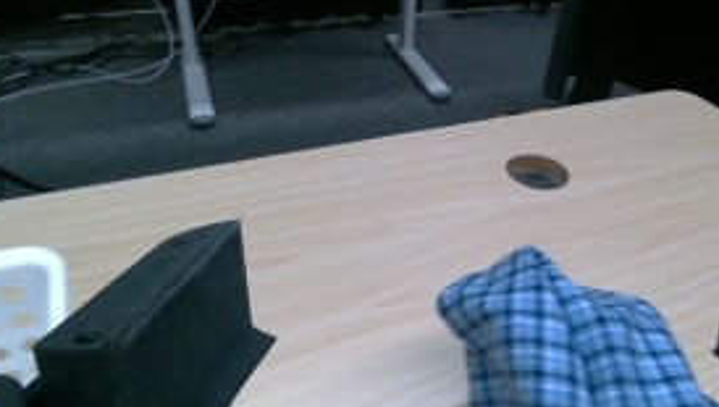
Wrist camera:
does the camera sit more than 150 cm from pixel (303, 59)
Yes
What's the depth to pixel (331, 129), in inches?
67.8
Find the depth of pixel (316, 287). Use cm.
33.6
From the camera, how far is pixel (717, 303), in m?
0.324
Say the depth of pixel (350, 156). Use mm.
450
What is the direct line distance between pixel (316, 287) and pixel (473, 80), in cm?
179.7
